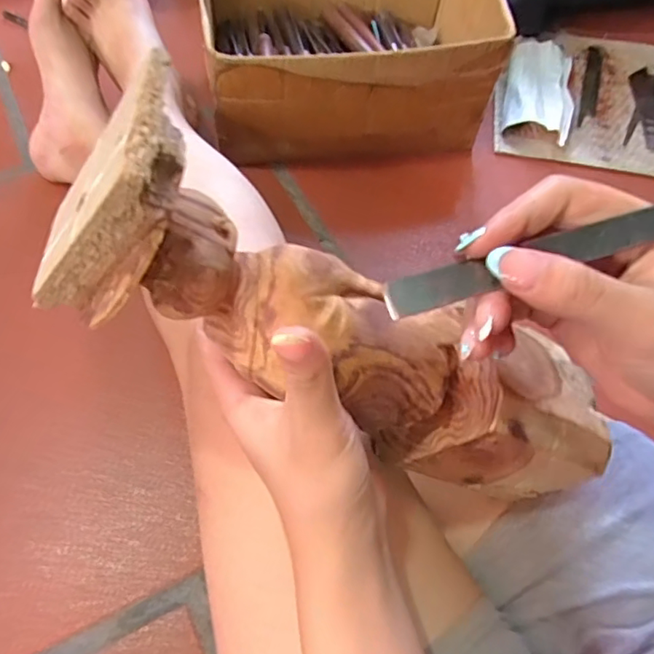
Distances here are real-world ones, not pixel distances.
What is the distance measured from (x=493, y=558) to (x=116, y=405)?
0.338 metres

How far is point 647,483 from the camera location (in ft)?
1.179

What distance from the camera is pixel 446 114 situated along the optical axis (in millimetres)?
646

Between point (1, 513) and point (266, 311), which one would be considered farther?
point (1, 513)

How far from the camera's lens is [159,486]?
483 mm

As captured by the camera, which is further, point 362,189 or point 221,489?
point 362,189

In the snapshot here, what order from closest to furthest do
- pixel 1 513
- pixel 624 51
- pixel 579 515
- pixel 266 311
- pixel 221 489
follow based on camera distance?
pixel 266 311 < pixel 221 489 < pixel 579 515 < pixel 1 513 < pixel 624 51

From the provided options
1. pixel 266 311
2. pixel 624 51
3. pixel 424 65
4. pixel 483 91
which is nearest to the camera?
pixel 266 311

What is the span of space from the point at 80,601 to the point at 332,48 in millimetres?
678

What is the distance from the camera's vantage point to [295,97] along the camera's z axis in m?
0.584

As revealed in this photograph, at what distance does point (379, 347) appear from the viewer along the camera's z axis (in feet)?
0.775

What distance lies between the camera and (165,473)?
1.598ft

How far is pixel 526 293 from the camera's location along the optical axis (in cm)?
20.4

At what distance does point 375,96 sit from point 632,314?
47.2 cm

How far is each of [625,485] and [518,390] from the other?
13.7 centimetres

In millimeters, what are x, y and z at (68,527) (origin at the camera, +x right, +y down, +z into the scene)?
(-217, 168, 465)

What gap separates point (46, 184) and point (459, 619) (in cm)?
60.6

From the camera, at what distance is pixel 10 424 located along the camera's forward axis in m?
0.506

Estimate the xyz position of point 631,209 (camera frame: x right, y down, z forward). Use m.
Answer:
(0.117, -0.046, 0.219)

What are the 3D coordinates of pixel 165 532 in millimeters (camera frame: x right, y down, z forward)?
(-135, 171, 467)

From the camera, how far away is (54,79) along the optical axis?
1.939 feet

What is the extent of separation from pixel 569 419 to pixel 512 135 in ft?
1.728

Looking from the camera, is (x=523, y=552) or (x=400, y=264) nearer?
(x=523, y=552)
